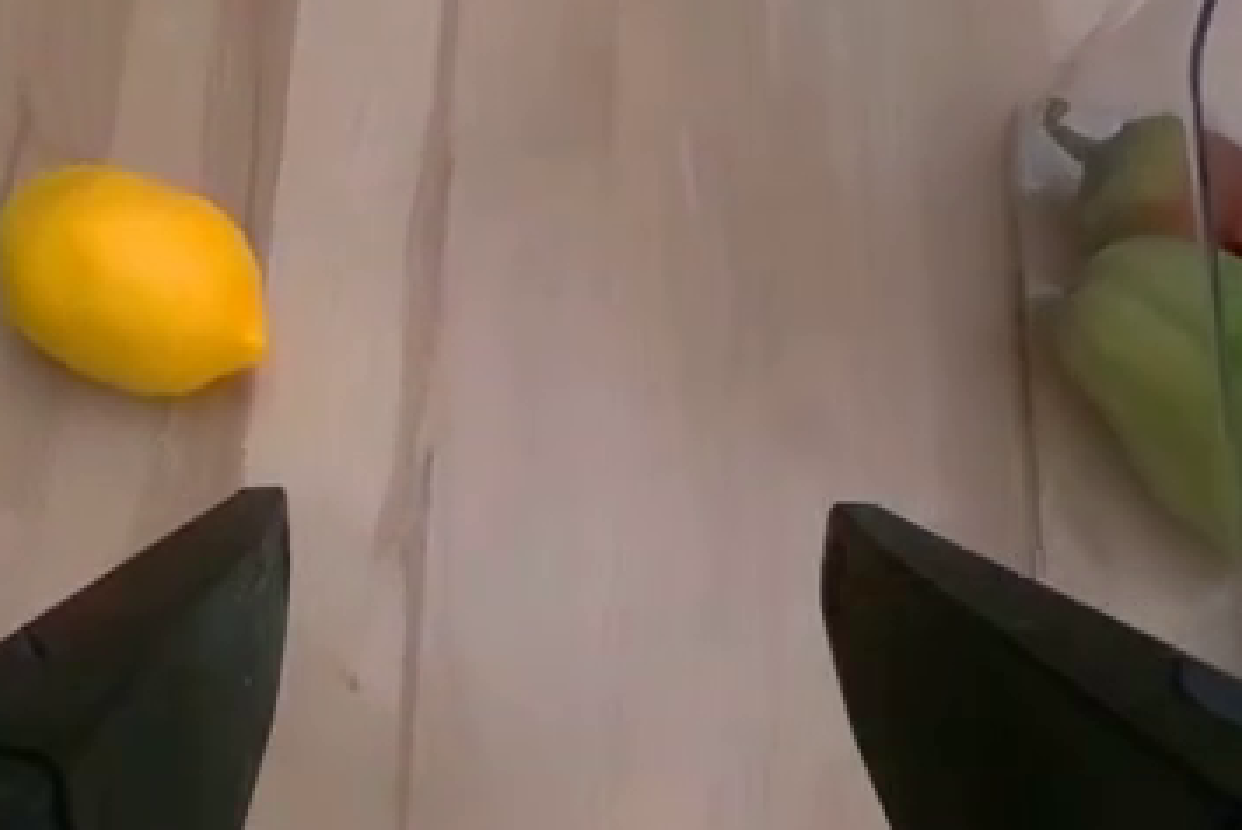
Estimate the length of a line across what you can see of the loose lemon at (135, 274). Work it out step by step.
Real size: about 4.9 cm
Endpoints: (98, 384), (165, 185)
Size in the image = sqrt((165 - 98)^2 + (384 - 185)^2) = 210 px
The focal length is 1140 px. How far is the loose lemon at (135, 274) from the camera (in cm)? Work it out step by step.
Depth = focal length * real size / size in the image = 1140 * 4.9 / 210 = 26.6 cm
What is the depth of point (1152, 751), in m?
0.064
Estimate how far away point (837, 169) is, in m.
0.335
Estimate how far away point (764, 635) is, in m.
0.291
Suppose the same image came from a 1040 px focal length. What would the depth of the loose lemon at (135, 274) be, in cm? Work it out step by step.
Depth = focal length * real size / size in the image = 1040 * 4.9 / 210 = 24.3 cm
